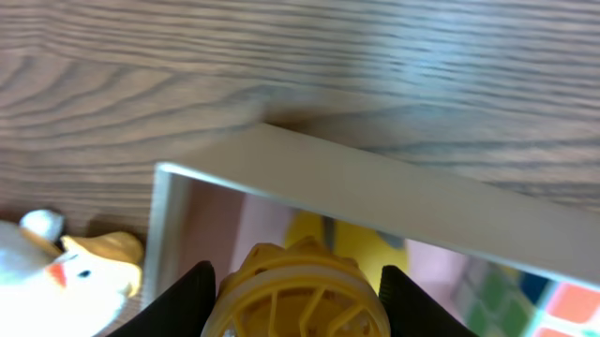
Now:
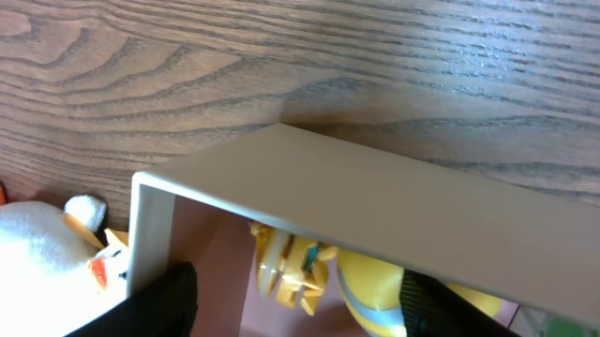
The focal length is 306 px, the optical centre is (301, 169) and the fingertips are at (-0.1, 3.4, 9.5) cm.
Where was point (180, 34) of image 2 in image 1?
[118, 56]
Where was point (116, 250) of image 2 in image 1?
[74, 254]
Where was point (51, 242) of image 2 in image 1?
[10, 254]
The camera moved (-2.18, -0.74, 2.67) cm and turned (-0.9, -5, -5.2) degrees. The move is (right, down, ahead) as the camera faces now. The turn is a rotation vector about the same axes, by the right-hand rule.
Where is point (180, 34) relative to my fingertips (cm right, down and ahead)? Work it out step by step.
Same point in image 1: (118, 56)
Lens distortion: small, but the point shifts too little to triangulate reliably
Estimated depth ≈ 15.1 cm
Right of the camera = (x - centre x) · depth / focal length = (180 - 301) · 15.1 / 306 = -6.0 cm
Down from the camera = (y - centre y) · depth / focal length = (34 - 169) · 15.1 / 306 = -6.7 cm
Offset = (right, down, depth) - fingertips = (-6.0, -6.7, 15.1) - (-0.1, 3.4, 9.5) = (-5.9, -10.1, 5.6) cm
Would closing now pinch that exact spot? no
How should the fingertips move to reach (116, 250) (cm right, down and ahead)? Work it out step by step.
Same point in image 1: (74, 254)
Lens distortion: small
Corrected for the turn = (74, 254) rotated by (0.9, 5, 5.2) degrees = (108, 226)
Parallax in y = 226 - 250 = -24 px
Pixels from centre = 226 - 169 = 57 px
Depth = (focal length · move down - pixels from centre · move ahead) / parallax = (306 · (-0.74) - 57 · 2.67) / (-24) = (-226.44 - 152.19) / (-24) = -378.63 / (-24) = 15.8 cm
Right of the camera = (x - centre x) · depth / focal length = (116 - 301) · 15.8 / 306 = -9.6 cm
Down from the camera = (y - centre y) · depth / focal length = (250 - 169) · 15.8 / 306 = 4.2 cm
Offset = (right, down, depth) - fingertips = (-9.6, 4.2, 15.8) - (-0.1, 3.4, 9.5) = (-9.5, 0.8, 6.3) cm
Would closing now pinch that exact spot? no
